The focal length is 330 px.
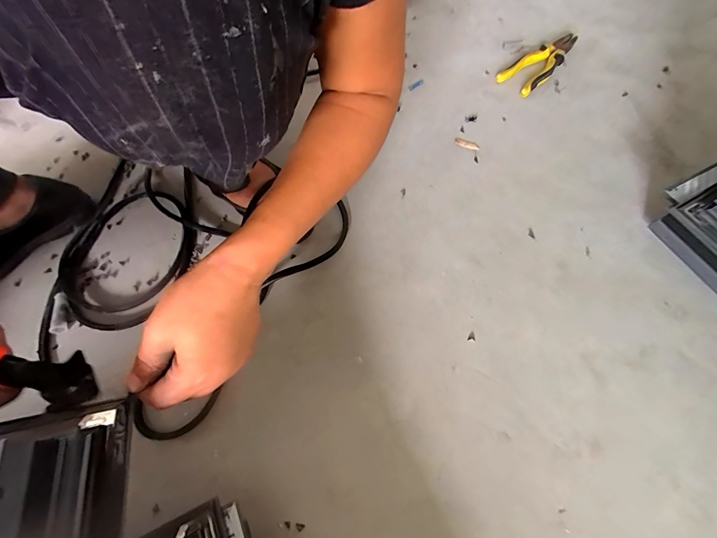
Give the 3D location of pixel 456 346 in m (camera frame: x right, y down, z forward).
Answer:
(0.126, 0.100, 0.419)

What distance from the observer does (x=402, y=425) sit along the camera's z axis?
0.38 m

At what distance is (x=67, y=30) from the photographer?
11.2 centimetres

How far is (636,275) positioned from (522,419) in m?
0.26

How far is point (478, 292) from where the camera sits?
1.479 ft

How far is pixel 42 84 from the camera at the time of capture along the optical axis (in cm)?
14.0

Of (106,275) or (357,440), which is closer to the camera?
(357,440)

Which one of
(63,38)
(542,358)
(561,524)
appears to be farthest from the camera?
(542,358)

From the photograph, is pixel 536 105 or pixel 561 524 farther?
pixel 536 105

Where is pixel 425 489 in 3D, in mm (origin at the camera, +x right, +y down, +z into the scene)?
(73, 239, 353)

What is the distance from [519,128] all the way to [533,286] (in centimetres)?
29.0

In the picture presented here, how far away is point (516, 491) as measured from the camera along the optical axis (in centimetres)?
35.4

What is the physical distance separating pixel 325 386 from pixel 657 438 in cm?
38.4

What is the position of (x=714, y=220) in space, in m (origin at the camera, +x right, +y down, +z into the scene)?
(0.409, -0.055, 0.375)

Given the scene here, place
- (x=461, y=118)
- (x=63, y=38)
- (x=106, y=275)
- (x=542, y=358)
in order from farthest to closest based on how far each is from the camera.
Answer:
(x=461, y=118) → (x=106, y=275) → (x=542, y=358) → (x=63, y=38)

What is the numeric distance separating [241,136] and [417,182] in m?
0.39

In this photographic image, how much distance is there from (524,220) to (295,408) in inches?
16.40

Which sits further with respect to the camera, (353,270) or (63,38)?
(353,270)

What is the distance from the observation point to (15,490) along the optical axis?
0.599ft

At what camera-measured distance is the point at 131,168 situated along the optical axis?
0.55 meters

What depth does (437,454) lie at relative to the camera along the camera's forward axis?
14.45 inches

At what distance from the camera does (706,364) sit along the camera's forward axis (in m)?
0.39

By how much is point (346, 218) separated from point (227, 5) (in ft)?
1.25
